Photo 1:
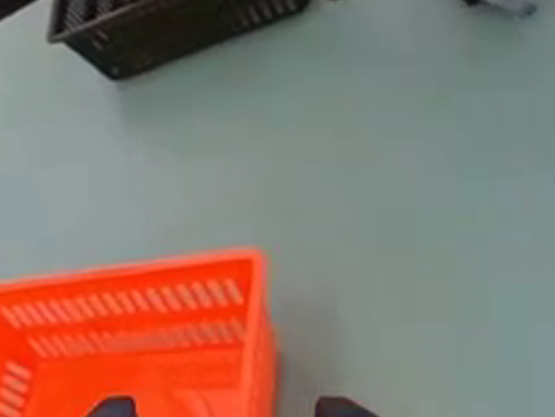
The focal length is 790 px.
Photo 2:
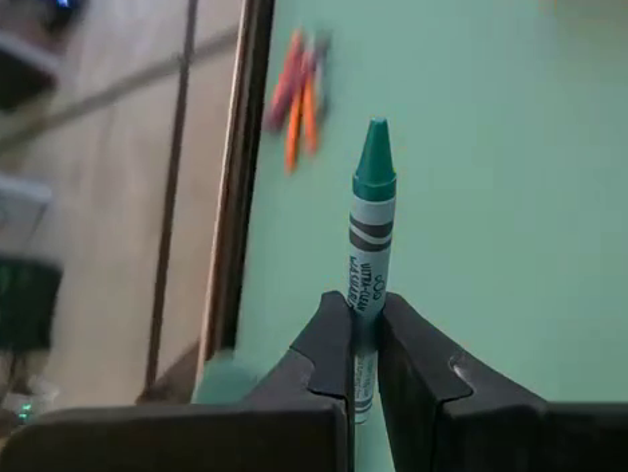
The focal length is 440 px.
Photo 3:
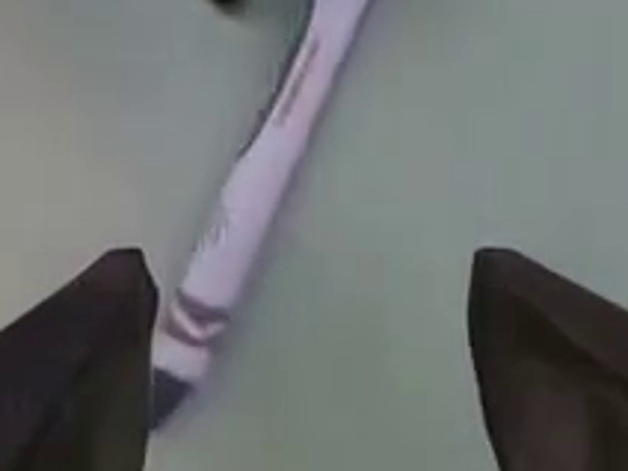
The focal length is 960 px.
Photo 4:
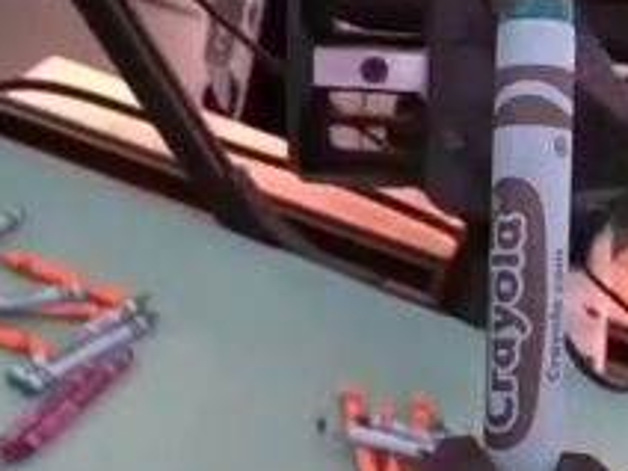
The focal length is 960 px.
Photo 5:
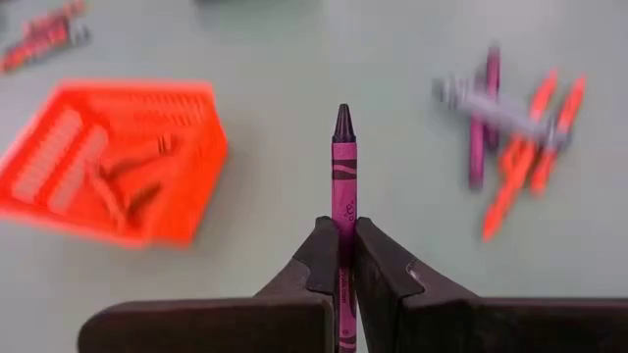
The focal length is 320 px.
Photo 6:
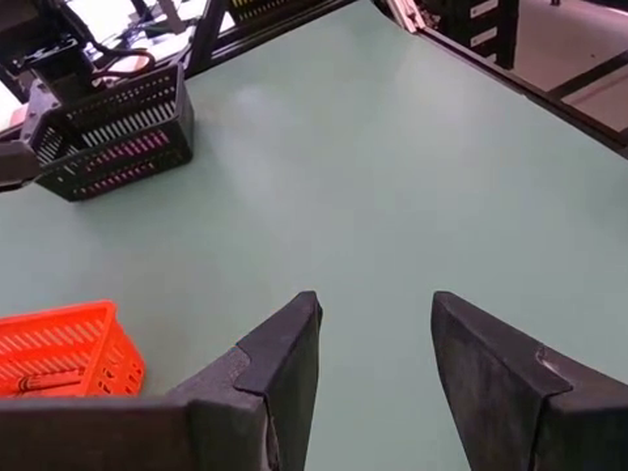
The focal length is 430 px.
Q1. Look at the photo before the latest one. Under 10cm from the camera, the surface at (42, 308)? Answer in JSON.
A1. {"value": false}

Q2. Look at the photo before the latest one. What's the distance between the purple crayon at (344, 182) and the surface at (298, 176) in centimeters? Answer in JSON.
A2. {"value_cm": 14}

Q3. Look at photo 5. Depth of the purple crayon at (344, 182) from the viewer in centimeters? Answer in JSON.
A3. {"value_cm": 9}

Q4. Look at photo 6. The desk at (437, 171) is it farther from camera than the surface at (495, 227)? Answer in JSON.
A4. {"value": true}

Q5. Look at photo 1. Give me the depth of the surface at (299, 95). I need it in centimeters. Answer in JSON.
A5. {"value_cm": 43}

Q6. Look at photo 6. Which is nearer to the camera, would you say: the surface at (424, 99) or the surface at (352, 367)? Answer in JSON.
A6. {"value": "surface at (352, 367)"}

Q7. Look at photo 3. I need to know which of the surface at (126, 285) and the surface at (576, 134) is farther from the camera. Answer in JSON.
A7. {"value": "surface at (576, 134)"}

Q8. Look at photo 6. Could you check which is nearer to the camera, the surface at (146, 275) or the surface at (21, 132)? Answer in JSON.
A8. {"value": "surface at (146, 275)"}

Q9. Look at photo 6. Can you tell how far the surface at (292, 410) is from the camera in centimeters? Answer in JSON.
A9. {"value_cm": 7}

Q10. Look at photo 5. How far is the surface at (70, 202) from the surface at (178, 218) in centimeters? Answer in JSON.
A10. {"value_cm": 13}

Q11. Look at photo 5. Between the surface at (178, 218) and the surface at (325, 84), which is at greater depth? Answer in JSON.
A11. {"value": "surface at (325, 84)"}

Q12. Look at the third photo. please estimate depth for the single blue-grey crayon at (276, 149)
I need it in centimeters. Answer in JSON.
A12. {"value_cm": 15}

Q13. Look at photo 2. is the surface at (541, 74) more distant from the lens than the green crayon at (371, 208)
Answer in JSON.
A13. {"value": true}

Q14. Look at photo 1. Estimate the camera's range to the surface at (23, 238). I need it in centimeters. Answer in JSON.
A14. {"value_cm": 44}

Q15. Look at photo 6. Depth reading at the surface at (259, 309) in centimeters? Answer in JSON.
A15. {"value_cm": 28}

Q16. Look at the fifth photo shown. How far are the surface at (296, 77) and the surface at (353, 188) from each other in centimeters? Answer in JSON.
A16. {"value_cm": 22}

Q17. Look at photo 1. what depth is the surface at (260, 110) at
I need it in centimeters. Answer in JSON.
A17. {"value_cm": 43}

